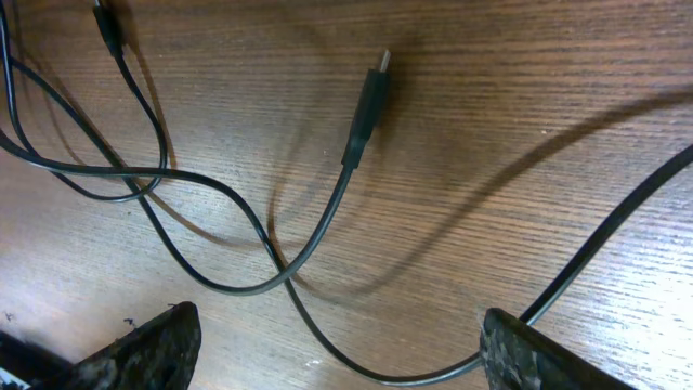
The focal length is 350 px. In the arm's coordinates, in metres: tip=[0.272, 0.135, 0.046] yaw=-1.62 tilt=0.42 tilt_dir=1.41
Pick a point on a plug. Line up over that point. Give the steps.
Plug: pixel (376, 85)
Where the gripper would land: (401, 232)
Offset right in the picture ≈ -0.010 m
Offset up in the picture ≈ 0.058 m
Picture right, in the arm's axes = (cos(yaw), sin(yaw)) = (cos(-1.62), sin(-1.62)) = (-0.049, -0.999)
Picture up, in the arm's axes = (-sin(yaw), cos(yaw)) = (0.999, -0.049)
Move = offset right · picture right + offset up · picture up = -0.010 · (-0.049, -0.999) + 0.058 · (0.999, -0.049) = (0.058, 0.007) m
Target = tip + move = (0.272, 0.135) + (0.058, 0.007) = (0.330, 0.142) m
Distance to move = √(0.058² + 0.007²) = 0.058 m
Already lined up (within 0.02 m)? 0.058 ≥ 0.02, so no
